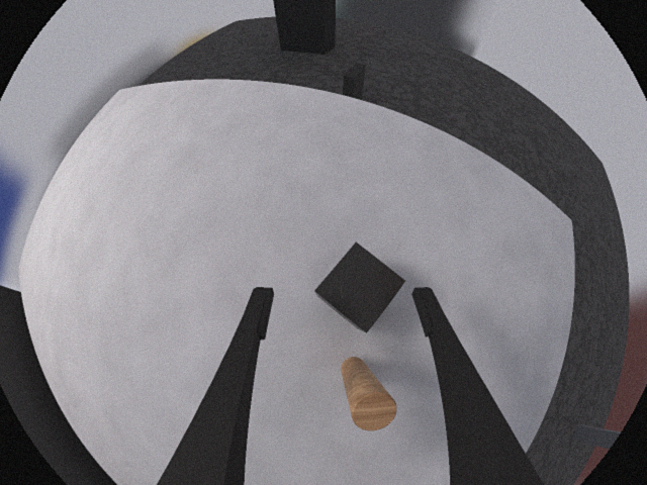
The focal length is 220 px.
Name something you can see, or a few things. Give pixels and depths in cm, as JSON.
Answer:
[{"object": "cylinder", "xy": [366, 396], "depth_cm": 6.6}, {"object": "cube", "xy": [360, 287], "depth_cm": 11.9}]

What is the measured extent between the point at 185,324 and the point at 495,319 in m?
0.263

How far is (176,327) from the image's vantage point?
0.146 m

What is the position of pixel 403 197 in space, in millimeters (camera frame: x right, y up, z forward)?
(70, 39, 179)

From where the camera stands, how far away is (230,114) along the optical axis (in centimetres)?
22.4

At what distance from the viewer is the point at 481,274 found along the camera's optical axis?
15.5 centimetres

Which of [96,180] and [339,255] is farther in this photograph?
[96,180]

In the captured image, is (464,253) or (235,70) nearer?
(464,253)

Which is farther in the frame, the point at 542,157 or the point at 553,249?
the point at 542,157

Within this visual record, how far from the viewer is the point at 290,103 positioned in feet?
0.738

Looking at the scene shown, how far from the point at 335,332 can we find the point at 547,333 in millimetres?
230

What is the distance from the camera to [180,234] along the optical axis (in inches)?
6.80

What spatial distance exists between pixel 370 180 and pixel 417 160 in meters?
0.058

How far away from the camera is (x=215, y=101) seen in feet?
0.781

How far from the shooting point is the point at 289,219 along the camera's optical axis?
17.4 centimetres

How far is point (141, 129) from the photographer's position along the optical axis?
237 millimetres

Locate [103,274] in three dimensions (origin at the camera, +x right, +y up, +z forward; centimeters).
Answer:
(-25.4, -3.7, 16.0)

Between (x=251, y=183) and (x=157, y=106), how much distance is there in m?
0.303
